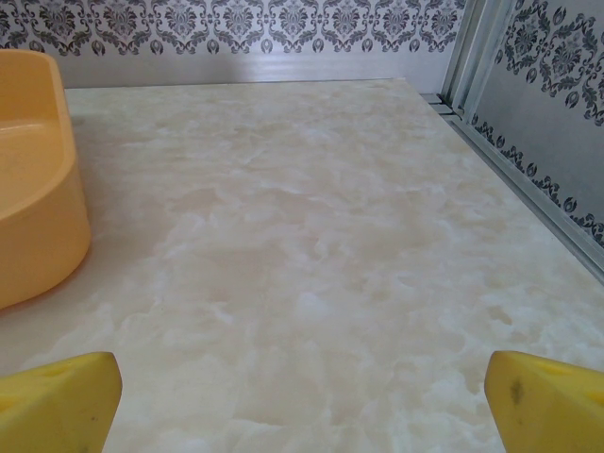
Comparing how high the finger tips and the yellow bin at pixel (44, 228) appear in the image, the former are lower.
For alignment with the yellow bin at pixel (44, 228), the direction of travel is left.
